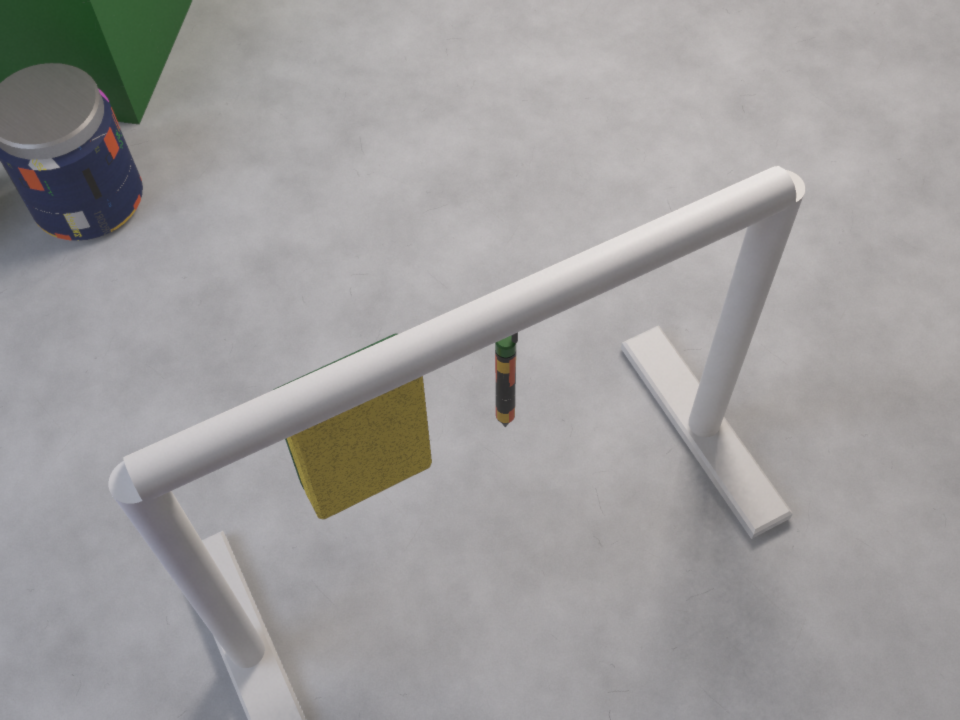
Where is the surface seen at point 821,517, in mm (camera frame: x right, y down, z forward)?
(220, 101, 743)

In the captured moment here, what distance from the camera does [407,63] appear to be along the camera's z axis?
0.949 m

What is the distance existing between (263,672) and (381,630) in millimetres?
75

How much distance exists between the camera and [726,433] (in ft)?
2.497

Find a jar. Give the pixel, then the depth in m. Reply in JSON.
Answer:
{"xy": [66, 152], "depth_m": 0.784}

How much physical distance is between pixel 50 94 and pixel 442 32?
1.077 ft

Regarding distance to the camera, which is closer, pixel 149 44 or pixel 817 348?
pixel 817 348

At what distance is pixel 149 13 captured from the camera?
0.909 metres

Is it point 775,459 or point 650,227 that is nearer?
point 650,227

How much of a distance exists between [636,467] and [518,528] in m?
0.089

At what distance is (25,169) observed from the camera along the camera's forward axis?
788 millimetres

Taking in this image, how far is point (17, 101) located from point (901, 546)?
0.657m

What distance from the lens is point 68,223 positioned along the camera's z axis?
83.8cm

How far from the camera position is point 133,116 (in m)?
0.913

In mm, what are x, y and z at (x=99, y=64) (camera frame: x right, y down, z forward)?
(-286, -222, 867)

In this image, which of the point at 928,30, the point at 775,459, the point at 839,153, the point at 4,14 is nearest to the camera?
the point at 775,459

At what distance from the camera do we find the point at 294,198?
2.889ft

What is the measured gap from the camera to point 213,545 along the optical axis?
0.727 metres
